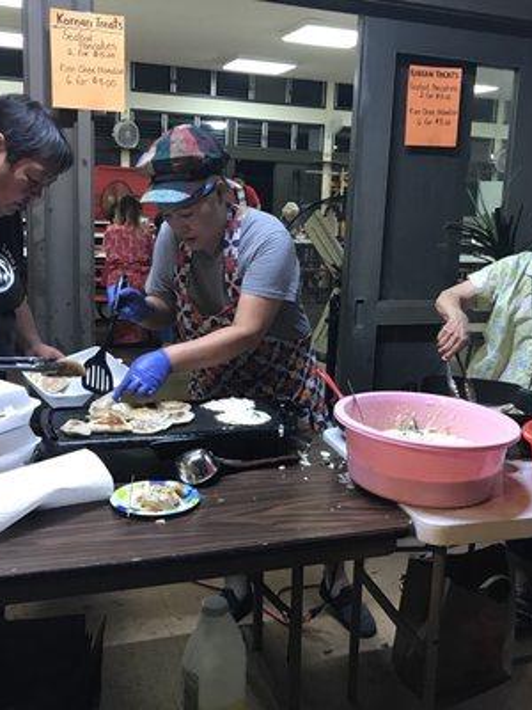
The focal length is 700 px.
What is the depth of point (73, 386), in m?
1.965
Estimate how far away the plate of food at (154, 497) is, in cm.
140.8
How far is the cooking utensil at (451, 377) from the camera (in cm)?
181.8
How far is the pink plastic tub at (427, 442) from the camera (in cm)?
142.7
